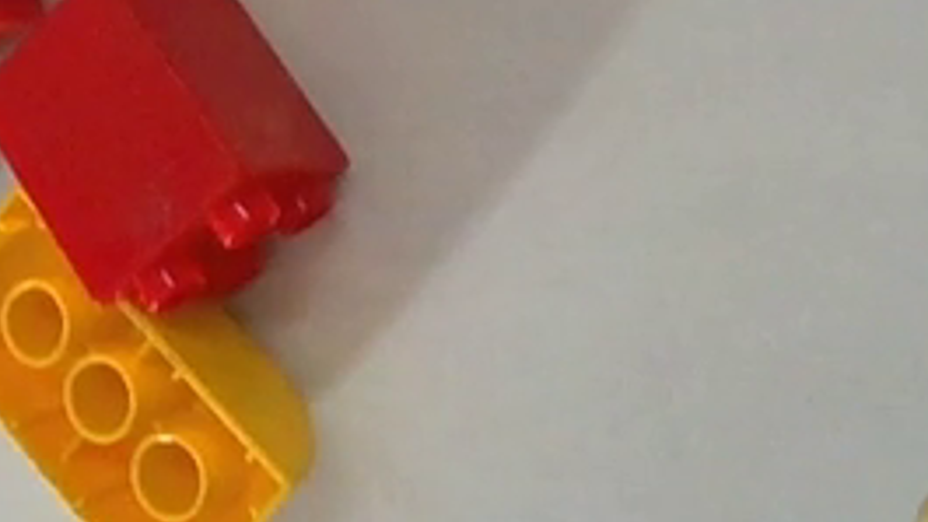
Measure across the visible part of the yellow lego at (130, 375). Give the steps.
Real size ≈ 3.5 cm
Edges: (35, 464), (199, 311)
Size in pixels = √((199 − 35)² + (464 − 311)²) = 224 px
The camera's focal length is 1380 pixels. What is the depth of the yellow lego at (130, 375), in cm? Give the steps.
Depth = focal length × real size ÷ size in pixels = 1380 × 3.5 ÷ 224 = 21.6 cm
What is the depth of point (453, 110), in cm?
20.5
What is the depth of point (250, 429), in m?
0.194
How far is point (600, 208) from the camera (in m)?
0.195
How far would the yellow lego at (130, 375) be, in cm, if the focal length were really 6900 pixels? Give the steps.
Depth = focal length × real size ÷ size in pixels = 6900 × 3.5 ÷ 224 = 107.8 cm
